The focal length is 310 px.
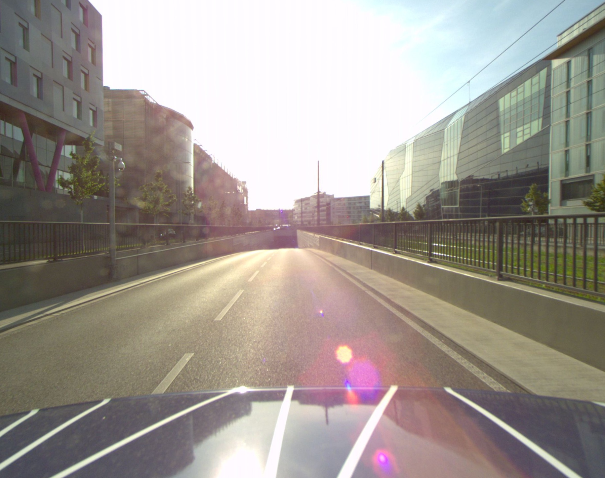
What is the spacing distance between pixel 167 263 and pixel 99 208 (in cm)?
2905

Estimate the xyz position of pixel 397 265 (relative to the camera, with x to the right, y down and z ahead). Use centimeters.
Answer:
(272, 76, 899)

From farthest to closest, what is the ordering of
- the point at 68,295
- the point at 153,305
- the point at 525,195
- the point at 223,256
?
1. the point at 525,195
2. the point at 223,256
3. the point at 68,295
4. the point at 153,305

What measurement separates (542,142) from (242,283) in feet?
162

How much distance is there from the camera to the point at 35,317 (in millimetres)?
6151

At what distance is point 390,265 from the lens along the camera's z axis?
9.65 m

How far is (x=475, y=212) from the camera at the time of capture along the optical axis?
58.3 metres

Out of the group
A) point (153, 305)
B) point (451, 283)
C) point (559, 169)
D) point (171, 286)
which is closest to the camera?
point (451, 283)

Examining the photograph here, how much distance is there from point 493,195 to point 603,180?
927 inches

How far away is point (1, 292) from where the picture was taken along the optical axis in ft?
19.7

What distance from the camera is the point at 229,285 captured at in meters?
9.89

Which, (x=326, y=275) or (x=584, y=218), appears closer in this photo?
(x=326, y=275)

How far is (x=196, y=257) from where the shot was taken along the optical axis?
1889cm

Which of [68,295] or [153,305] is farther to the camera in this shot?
[68,295]

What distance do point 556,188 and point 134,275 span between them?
49.5 metres

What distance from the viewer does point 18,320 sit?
6.00m

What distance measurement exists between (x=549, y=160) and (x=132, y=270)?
50759mm

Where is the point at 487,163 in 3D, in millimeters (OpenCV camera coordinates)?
(31699, -12993, 53728)

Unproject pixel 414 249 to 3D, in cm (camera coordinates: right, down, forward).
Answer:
(300, 29, 841)

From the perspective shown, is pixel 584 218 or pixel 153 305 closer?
pixel 153 305

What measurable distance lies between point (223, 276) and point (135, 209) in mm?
42528

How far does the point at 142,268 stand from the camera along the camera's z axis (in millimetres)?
11872

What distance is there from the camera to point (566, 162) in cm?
3923
